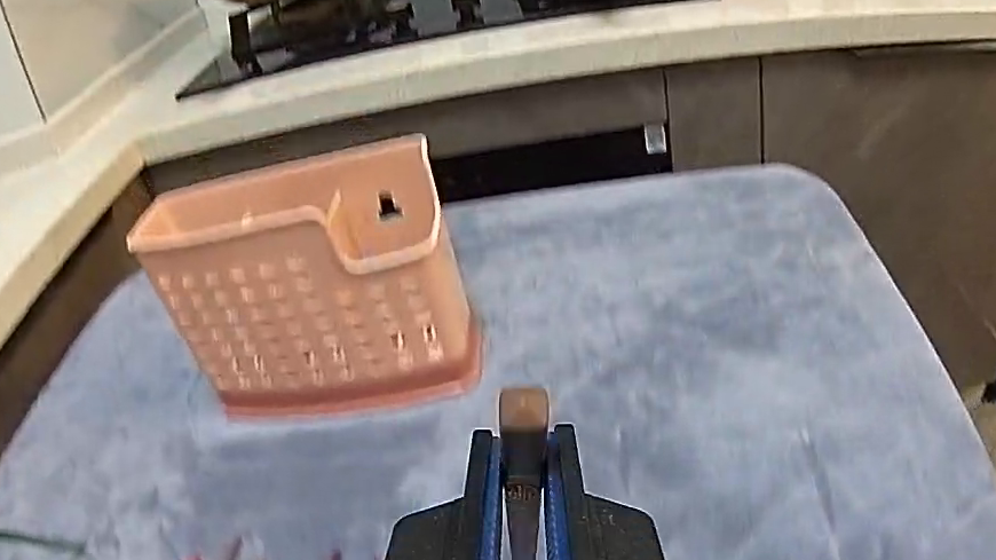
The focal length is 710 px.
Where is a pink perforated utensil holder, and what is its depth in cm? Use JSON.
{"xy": [307, 281], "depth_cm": 38.1}
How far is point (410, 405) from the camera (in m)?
0.432
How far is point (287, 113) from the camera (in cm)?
80.4
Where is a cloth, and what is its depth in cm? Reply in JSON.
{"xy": [740, 369], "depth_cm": 40.2}
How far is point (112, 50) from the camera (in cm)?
96.5
